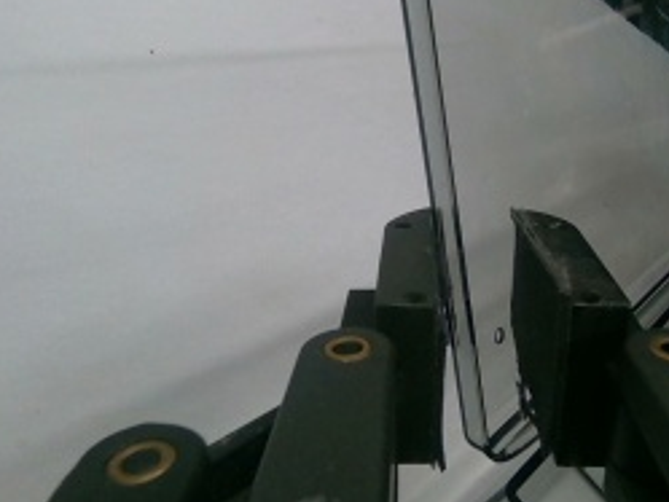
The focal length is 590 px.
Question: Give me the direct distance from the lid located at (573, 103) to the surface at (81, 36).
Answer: approx. 0.174 meters

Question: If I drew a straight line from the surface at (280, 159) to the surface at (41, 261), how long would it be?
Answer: approx. 0.085 meters

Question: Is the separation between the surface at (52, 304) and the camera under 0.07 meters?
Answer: no

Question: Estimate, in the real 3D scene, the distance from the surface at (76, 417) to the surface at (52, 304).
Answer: approx. 0.030 meters

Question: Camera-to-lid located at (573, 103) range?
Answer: approx. 0.135 meters

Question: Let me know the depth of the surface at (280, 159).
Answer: approx. 0.211 meters

